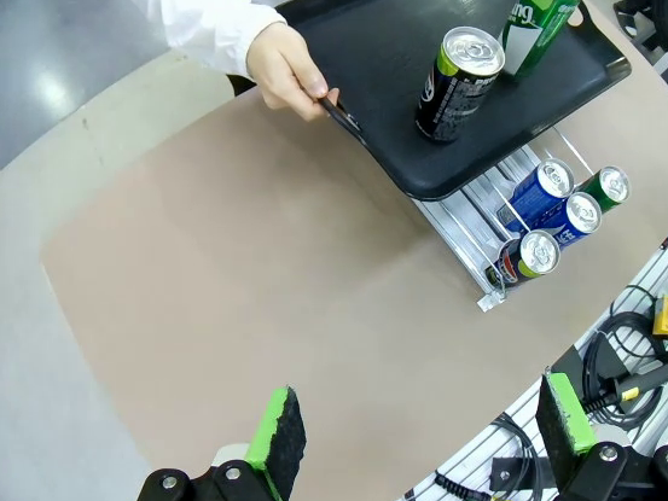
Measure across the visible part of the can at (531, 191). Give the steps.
Physical size ≈ 4.9 cm
Edges: (522, 181), (549, 210)
Apparent size = √((549 - 522)² + (210 - 181)²) = 40 px
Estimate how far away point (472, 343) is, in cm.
57.8
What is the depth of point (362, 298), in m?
0.569
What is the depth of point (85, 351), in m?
0.493
